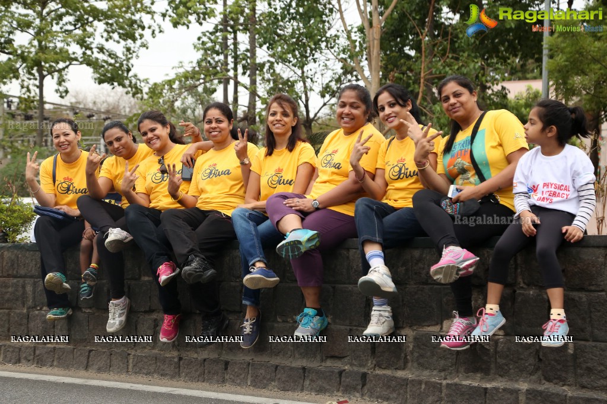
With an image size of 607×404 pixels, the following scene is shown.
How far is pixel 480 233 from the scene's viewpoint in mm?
4906

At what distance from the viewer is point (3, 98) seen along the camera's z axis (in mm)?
21547

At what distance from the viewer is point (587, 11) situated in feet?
42.4

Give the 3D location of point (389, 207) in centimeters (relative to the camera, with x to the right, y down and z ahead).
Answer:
(63, 4, 536)

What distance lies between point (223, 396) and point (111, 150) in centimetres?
300

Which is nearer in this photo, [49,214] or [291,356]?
[291,356]

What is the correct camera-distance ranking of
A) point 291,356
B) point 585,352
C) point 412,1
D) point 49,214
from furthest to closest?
point 412,1 → point 49,214 → point 291,356 → point 585,352

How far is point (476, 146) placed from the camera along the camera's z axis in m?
5.21

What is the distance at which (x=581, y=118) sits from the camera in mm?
4805

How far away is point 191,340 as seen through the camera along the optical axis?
6.29m

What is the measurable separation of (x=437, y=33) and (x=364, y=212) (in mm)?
11872

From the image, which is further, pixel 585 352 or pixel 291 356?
pixel 291 356

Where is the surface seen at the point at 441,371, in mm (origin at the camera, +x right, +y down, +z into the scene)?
(956, 1177, 5043)

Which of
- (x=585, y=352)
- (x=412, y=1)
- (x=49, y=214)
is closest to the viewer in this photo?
(x=585, y=352)

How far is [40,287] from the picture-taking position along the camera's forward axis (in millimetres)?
7219

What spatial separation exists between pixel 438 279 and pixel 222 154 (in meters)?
2.81

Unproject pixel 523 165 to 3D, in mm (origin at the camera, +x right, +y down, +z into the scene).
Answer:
(1464, -243, 4840)

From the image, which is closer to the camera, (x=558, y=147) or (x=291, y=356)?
(x=558, y=147)

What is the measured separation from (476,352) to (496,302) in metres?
0.42

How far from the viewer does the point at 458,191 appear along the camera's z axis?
5105 mm

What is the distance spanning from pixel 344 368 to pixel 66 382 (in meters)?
2.53

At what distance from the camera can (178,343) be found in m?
6.39

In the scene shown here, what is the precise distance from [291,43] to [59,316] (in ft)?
31.4
